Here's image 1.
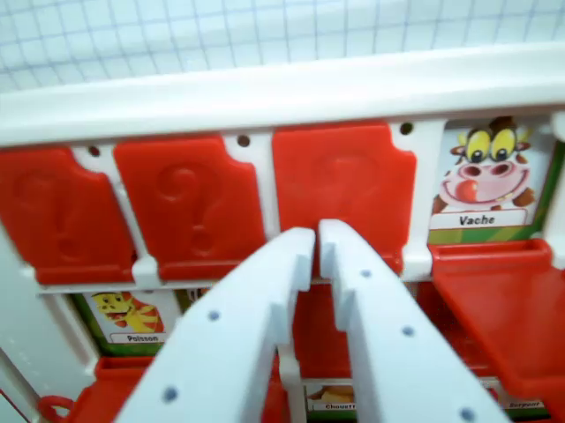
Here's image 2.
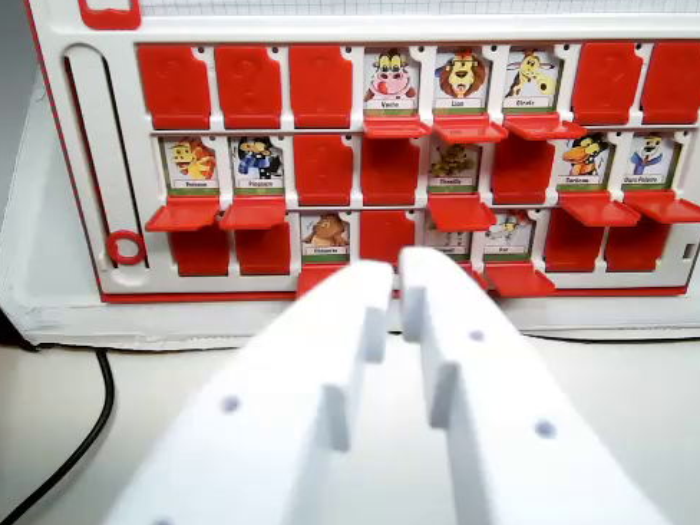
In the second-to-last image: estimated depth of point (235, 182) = 6.4 centimetres.
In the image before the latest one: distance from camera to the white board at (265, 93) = 5.6 centimetres.
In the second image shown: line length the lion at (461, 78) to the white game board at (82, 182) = 18.6 centimetres.
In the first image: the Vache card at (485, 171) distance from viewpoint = 6.7 centimetres.
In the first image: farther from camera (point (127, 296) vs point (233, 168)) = Point (127, 296).
